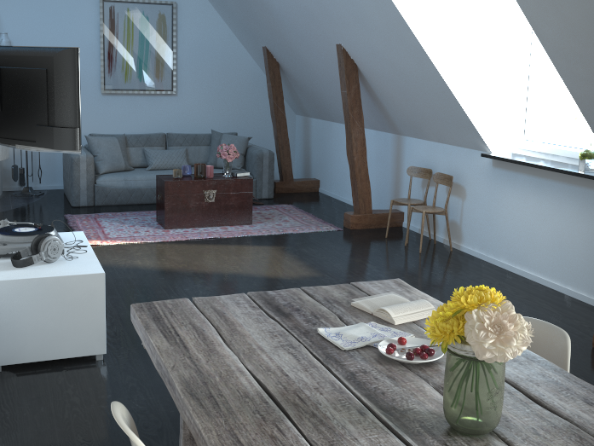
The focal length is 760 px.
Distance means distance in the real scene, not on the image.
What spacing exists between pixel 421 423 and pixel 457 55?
4759 mm

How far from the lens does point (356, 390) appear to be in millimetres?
2113

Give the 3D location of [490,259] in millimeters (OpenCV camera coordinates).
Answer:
(1686, 318, 6609)

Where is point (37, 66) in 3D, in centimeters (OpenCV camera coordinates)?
(-156, -94, 451)

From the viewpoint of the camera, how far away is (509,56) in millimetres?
6371

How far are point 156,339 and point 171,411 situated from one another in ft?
4.46

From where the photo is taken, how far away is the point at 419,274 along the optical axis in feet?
20.3

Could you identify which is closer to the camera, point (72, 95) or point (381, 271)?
point (72, 95)

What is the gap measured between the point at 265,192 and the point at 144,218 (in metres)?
1.83

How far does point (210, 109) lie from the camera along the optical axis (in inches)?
400

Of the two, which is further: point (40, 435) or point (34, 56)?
point (34, 56)

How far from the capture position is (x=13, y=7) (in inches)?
355

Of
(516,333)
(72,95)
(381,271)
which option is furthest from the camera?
(381,271)

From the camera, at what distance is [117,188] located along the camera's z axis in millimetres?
8640

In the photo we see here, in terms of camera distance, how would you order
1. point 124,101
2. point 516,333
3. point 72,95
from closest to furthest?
point 516,333, point 72,95, point 124,101

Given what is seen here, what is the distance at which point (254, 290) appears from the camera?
564 cm

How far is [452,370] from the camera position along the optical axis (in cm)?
185

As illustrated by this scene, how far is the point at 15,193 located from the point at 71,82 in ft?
17.2

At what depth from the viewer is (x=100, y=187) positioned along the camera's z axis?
8.57m

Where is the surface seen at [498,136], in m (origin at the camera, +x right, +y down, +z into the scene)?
(1.74, -0.75, 6.49)

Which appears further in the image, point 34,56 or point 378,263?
point 378,263

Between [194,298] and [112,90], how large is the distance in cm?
728

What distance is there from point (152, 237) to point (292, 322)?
4749 millimetres
